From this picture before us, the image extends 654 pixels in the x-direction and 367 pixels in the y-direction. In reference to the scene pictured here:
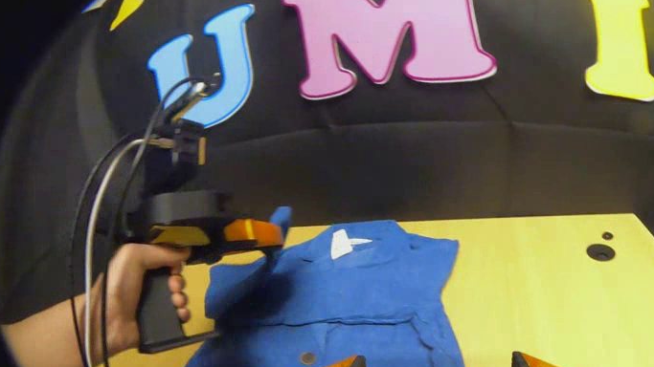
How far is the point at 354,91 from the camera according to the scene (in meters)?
0.552

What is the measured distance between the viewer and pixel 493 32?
1.301 ft

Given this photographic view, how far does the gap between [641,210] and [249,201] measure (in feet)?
3.114

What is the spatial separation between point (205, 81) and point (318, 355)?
2.229 ft

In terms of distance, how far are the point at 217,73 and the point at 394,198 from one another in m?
0.529

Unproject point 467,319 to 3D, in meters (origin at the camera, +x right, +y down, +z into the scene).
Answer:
(0.176, 0.202, 0.332)

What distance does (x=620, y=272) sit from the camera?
289mm

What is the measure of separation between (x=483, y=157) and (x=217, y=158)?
0.620m

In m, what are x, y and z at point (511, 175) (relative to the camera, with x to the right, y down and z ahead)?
(0.342, -0.029, 0.506)

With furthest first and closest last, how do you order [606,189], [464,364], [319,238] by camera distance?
[319,238]
[606,189]
[464,364]

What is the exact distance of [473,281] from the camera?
0.401 m

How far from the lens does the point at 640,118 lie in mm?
331

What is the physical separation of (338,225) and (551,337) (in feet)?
1.703

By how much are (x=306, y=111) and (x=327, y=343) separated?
47.6 centimetres

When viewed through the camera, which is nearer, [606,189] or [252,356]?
[252,356]

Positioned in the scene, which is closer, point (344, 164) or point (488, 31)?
point (488, 31)

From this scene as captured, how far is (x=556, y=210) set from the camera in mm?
497

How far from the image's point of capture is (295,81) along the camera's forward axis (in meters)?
0.592

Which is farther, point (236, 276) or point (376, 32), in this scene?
point (236, 276)

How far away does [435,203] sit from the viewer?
0.603 m

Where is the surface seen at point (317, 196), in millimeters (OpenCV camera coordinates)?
(-22, 33, 711)

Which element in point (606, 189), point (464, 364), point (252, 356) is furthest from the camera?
point (606, 189)

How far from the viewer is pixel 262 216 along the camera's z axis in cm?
81.1
